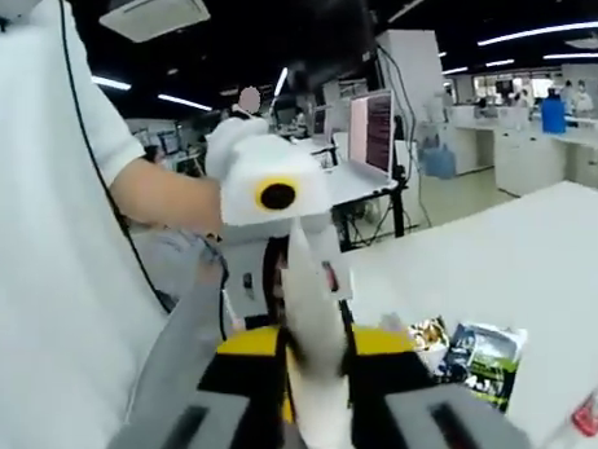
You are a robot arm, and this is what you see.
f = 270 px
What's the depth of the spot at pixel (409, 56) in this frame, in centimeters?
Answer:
371.3
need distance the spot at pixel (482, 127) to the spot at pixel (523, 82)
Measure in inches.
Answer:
98.6
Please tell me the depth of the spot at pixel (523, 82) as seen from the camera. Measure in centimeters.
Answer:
315.5
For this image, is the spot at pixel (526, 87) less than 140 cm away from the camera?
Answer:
No.
